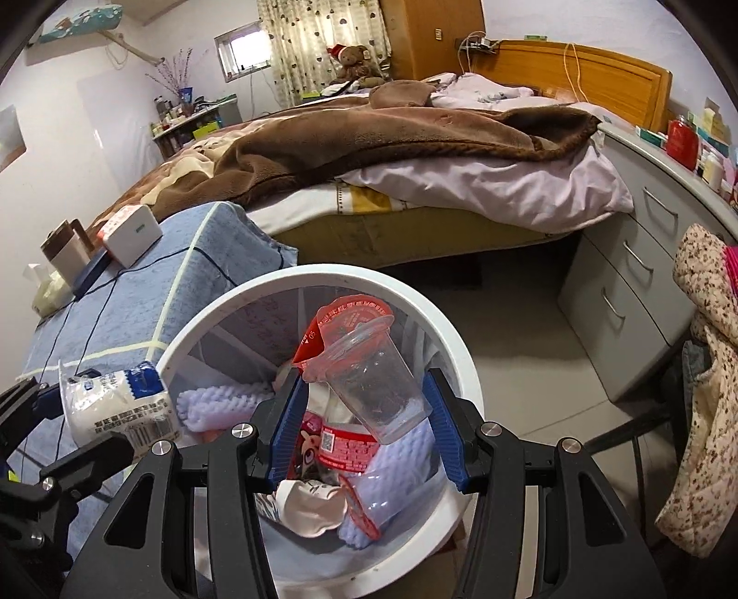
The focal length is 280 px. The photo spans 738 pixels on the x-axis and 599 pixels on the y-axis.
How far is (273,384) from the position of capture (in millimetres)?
286

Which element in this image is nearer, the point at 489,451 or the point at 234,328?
the point at 489,451

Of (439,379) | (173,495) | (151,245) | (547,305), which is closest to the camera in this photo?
(173,495)

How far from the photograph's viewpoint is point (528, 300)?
77.3 centimetres

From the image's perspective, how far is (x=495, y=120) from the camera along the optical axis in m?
0.490

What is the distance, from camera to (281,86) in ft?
6.090

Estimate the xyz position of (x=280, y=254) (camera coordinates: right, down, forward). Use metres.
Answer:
(-0.154, -0.098, 0.521)

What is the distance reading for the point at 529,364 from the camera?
64.3cm

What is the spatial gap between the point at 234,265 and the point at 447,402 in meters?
0.380

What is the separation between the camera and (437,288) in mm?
865

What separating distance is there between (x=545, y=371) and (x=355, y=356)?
0.727 meters

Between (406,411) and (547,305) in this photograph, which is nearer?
(406,411)

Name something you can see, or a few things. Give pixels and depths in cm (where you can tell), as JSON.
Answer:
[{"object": "peeled red foil lid", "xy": [351, 318], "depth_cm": 9.9}, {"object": "clear plastic cup", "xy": [374, 383]}, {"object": "bed", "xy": [415, 184], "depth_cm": 49.8}, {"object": "white trash bin", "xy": [323, 277], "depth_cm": 22.5}]

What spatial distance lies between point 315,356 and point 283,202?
22.38 inches

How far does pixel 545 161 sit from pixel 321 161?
1.606 feet

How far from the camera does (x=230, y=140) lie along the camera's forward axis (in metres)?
1.001

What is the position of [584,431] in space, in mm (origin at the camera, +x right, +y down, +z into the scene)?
(547, 309, 486)

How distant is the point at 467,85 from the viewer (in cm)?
100.8
